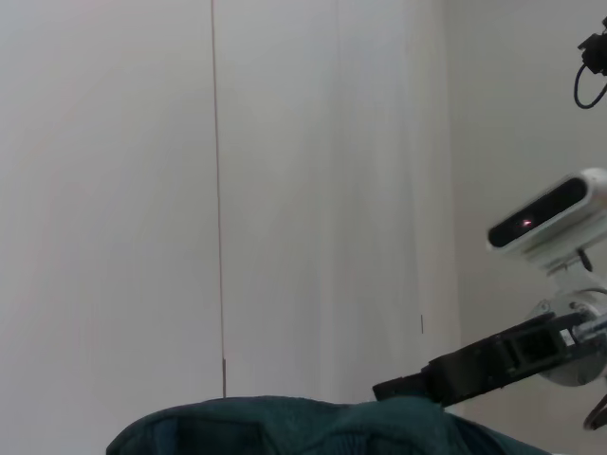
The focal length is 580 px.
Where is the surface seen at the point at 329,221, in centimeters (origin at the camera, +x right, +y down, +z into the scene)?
(5.1, -1.4, 91.8)

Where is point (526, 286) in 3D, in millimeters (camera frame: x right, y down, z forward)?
(611, 151, 1552)

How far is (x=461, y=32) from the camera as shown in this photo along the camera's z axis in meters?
1.691

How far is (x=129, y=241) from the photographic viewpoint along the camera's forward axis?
21.26 inches

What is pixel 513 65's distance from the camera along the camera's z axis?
1610mm

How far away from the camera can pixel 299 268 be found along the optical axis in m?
0.820

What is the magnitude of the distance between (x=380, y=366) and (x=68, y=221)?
72.5 centimetres

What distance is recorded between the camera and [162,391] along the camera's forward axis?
568 mm

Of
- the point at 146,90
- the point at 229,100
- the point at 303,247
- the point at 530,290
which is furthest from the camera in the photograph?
the point at 530,290

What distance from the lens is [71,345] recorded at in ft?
1.570

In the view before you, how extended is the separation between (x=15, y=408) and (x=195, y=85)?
1.227 ft

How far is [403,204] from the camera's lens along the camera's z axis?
1251 mm

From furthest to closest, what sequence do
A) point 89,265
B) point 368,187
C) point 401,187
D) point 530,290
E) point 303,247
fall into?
point 530,290 > point 401,187 > point 368,187 > point 303,247 > point 89,265

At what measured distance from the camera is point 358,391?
980 mm

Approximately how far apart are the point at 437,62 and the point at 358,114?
2.131 ft

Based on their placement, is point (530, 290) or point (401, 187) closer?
point (401, 187)

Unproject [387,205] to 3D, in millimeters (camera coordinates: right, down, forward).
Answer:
(180, -50, 1158)

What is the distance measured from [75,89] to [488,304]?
53.26 inches

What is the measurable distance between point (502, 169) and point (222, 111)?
113.0 cm

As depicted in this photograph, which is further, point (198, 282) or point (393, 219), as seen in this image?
point (393, 219)

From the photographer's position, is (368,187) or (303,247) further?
(368,187)

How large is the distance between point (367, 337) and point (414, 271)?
0.316 m

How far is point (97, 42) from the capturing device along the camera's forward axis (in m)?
0.525
